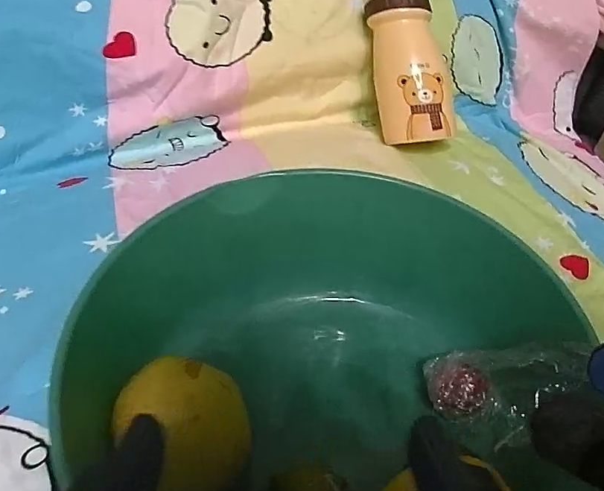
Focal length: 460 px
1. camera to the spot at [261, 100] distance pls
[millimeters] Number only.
402
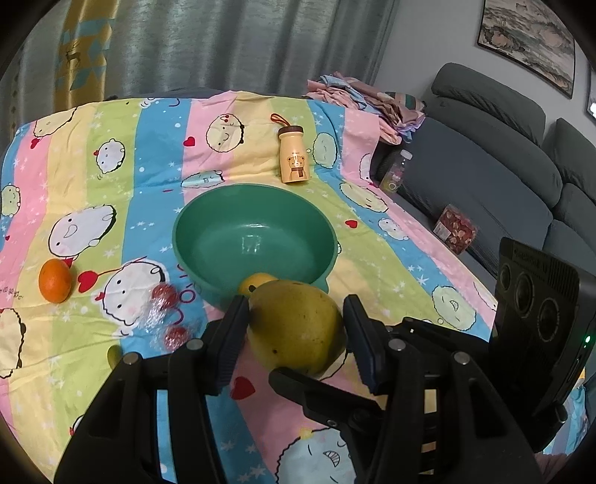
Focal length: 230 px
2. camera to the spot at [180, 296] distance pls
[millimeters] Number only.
263
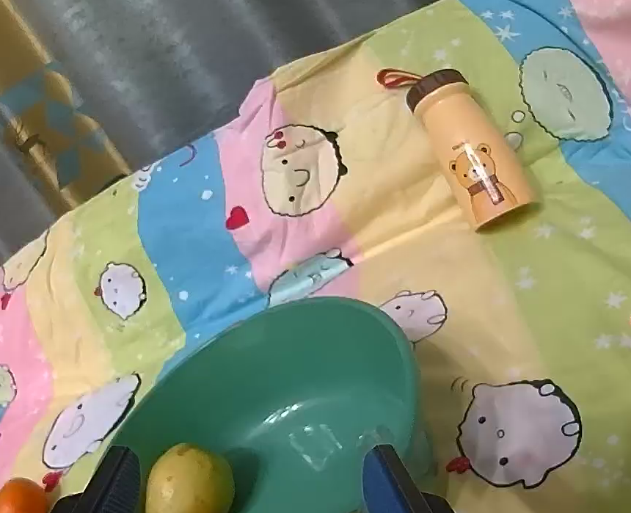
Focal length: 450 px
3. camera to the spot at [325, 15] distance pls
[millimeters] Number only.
849
